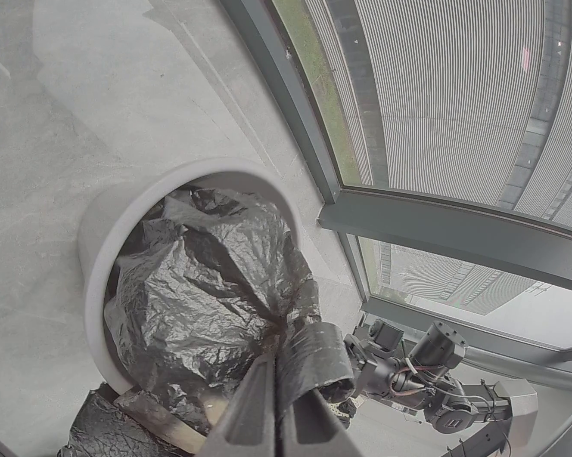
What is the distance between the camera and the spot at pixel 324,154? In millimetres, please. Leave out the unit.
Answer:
633
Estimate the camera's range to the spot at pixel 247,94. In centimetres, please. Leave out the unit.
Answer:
40.8
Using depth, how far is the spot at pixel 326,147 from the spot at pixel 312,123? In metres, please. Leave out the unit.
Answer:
0.100
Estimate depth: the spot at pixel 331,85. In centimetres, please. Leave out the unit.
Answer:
48.6
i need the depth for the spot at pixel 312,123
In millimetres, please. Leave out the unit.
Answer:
552
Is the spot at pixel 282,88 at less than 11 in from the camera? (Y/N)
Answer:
N.
